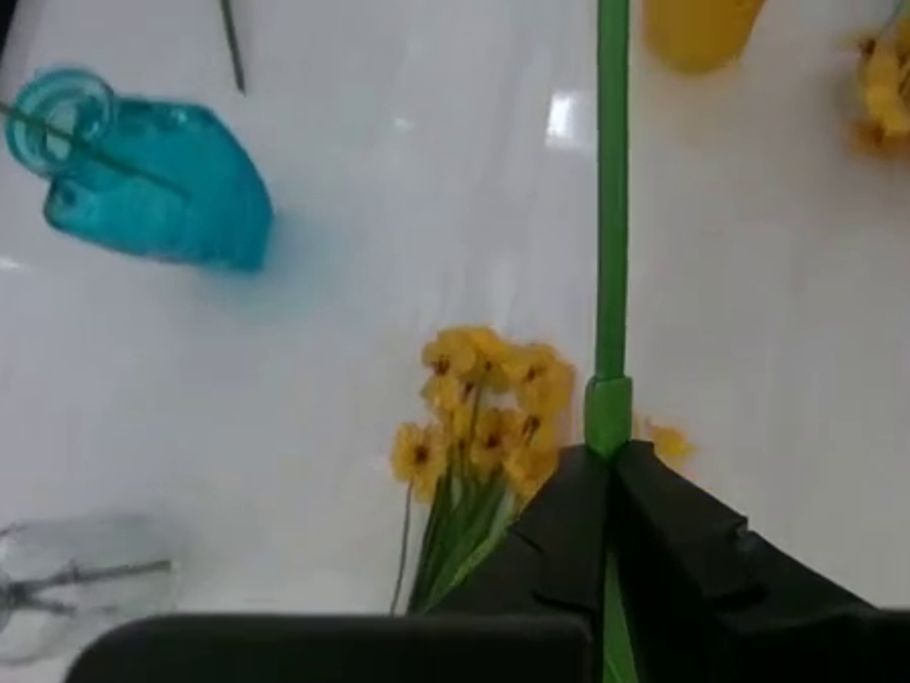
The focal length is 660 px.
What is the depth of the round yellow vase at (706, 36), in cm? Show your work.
True size ≈ 5.3 cm
Opposite edges: (646, 36), (748, 36)
Size in the image = 748 - 646 = 102 px
Distance = focal length × true size / size in the image = 660 × 5.3 / 102 = 34.3 cm
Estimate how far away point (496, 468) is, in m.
0.315
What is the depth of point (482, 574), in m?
0.066
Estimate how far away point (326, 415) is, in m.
0.357
